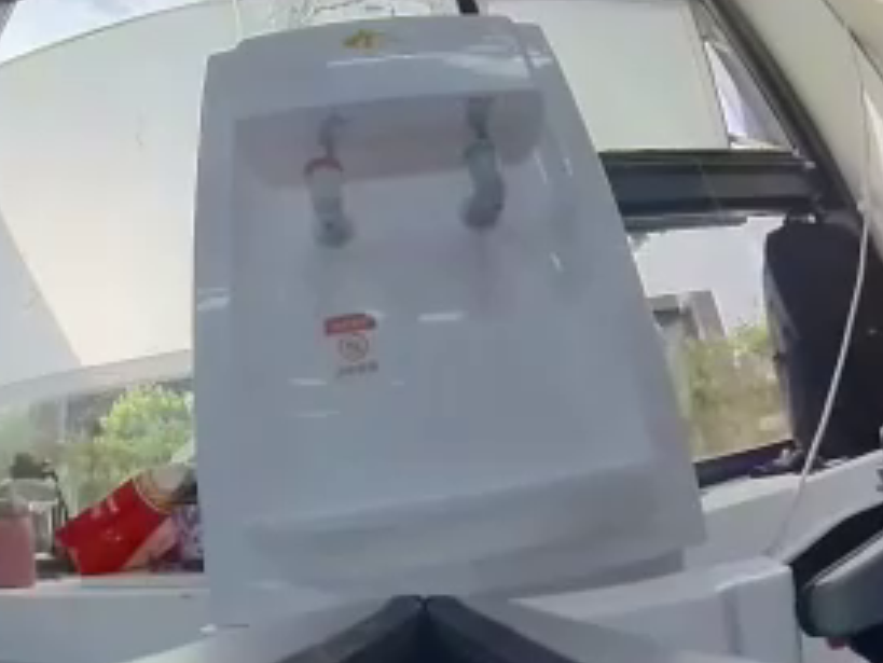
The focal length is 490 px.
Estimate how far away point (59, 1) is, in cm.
135.4
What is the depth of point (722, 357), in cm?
104.2
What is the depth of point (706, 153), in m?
1.012
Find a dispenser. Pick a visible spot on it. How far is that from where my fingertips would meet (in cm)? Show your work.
Where the fingertips would meet: at (448, 586), depth ≈ 11.0 cm
Dispenser: at (422, 315), depth ≈ 31.6 cm
Forward = object depth - fingertip depth = 31.6 - 11.0 = 20.6 cm
Right of the fingertips ≈ -0.4 cm
Down from the fingertips ≈ -8.4 cm
Distance = sqrt(forward^2 + right^2 + down^2) = sqrt(20.6^2 + (-0.4)^2 + (-8.4)^2) = 22.3 cm
